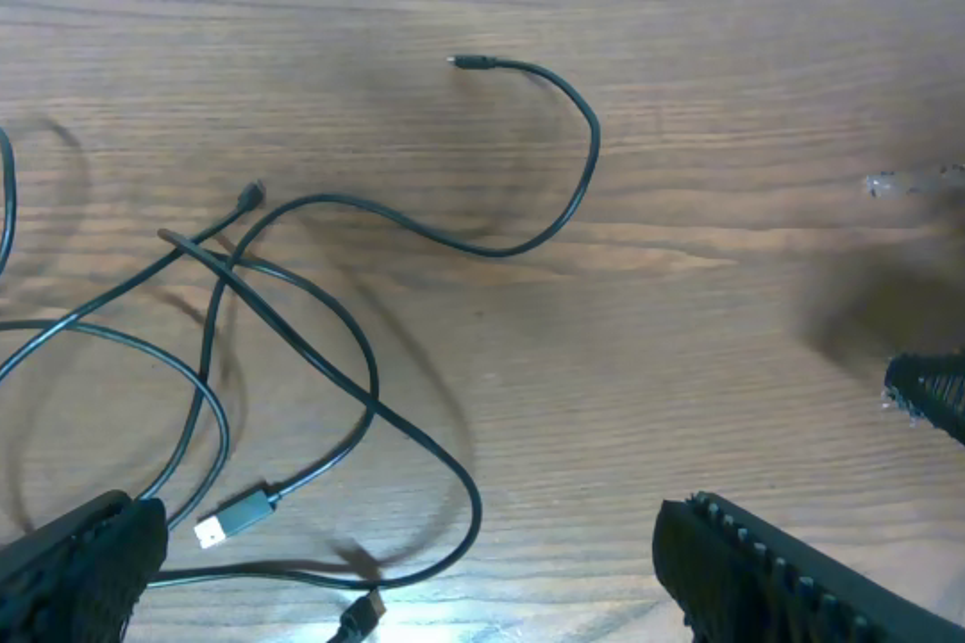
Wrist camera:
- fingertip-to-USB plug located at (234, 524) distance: 22.9 centimetres
